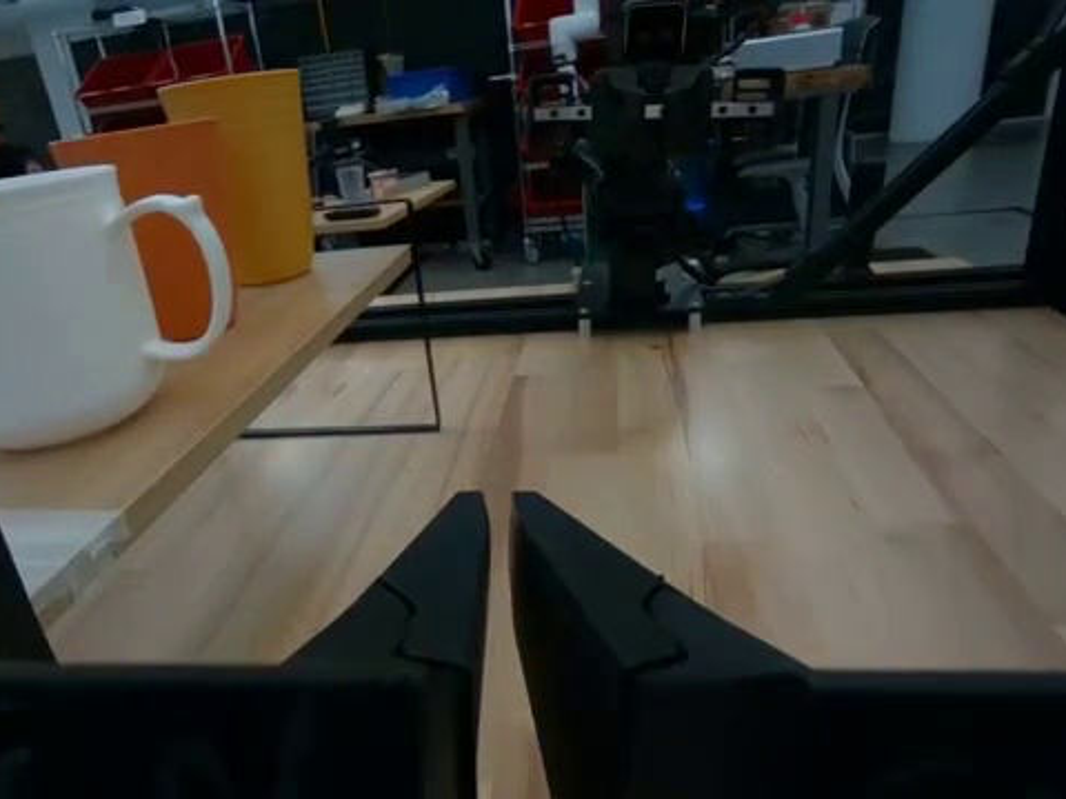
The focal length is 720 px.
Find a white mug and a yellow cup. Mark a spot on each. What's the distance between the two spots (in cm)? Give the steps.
White mug: pixel (3, 256), depth ≈ 22.5 cm
Yellow cup: pixel (249, 100), depth ≈ 41.3 cm
Difference across the image ≈ 13.2 cm
Depth difference = 41.3 - 22.5 = 18.8 cm
Straight-line distance = √(difference across the image² + depth difference²) = √(13.2² + 18.8²) = 23.0 cm
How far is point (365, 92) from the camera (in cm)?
400.3
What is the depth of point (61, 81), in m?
4.445
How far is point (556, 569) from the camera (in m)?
0.079
